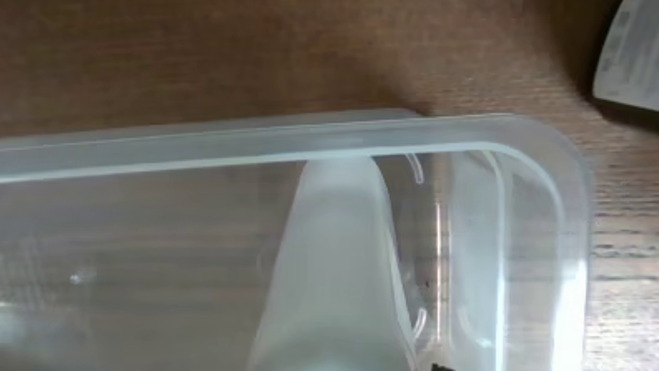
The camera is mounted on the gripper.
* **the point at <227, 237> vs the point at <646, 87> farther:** the point at <227, 237>
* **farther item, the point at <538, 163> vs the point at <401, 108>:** the point at <401, 108>
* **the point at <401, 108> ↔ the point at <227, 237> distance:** 0.09 m
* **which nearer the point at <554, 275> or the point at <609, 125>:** the point at <554, 275>
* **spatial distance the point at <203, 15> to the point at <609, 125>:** 0.16 m
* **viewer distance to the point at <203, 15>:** 0.20 m
